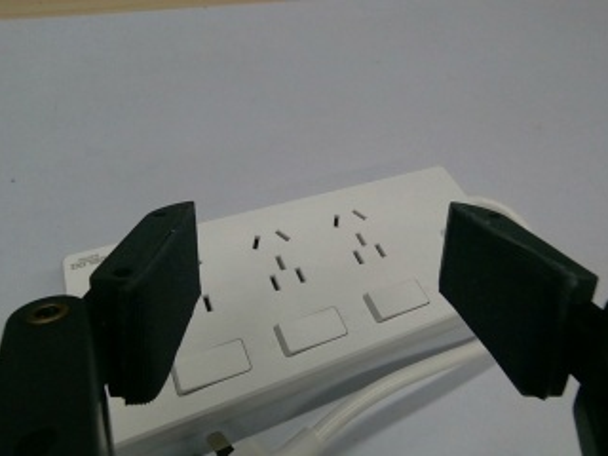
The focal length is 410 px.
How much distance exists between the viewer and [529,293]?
0.080m

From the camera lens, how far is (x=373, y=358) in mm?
188

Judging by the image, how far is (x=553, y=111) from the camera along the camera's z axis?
1.144 ft

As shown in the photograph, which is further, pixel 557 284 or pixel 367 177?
pixel 367 177

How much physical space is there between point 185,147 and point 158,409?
167mm

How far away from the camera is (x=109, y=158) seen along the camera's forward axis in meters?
0.250

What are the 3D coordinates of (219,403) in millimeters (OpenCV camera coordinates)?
(-32, 66, 154)

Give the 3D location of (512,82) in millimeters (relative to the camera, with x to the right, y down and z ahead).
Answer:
(183, -128, 366)

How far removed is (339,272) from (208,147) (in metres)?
0.130

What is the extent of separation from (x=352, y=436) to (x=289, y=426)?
2.7 cm

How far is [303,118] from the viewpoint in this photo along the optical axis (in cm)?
29.7

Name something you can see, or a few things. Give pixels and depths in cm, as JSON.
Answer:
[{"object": "small grey label", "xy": [84, 259], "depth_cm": 18.1}]

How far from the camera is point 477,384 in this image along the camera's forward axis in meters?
0.199

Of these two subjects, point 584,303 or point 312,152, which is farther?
point 312,152

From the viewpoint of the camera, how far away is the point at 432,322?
0.188m

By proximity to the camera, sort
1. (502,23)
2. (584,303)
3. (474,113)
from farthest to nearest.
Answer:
(502,23) > (474,113) > (584,303)

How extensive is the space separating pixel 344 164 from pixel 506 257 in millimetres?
197

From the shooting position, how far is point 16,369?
5.7 cm
